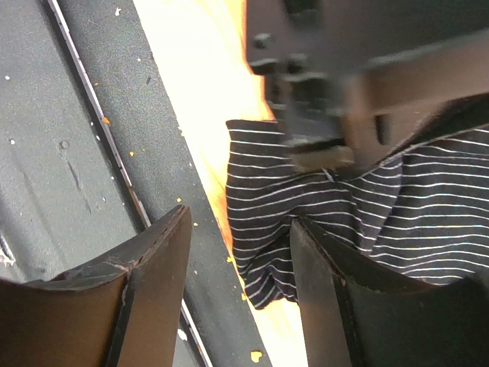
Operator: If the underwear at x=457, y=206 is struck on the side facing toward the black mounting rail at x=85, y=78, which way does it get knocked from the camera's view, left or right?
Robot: right
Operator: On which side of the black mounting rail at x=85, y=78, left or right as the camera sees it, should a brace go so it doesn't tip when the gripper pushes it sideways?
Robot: left
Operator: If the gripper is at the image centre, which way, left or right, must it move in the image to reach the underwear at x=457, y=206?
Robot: right
